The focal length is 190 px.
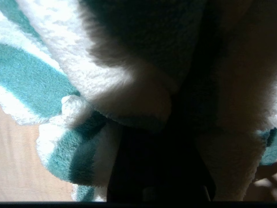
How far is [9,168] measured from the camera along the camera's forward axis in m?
0.178

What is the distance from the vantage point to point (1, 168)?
0.179 meters

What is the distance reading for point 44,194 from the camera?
188mm

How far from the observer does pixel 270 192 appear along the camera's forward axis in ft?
0.500

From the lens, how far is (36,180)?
18.1 centimetres

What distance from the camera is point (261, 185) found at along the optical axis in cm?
15.0

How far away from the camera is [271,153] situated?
13.0 cm

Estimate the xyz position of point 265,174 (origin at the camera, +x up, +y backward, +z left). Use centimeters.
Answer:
(-5.5, -14.6, -10.0)

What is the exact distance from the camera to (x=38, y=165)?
0.170 metres

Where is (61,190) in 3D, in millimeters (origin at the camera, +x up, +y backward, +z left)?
(-86, -181, 77)

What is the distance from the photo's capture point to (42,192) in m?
0.188
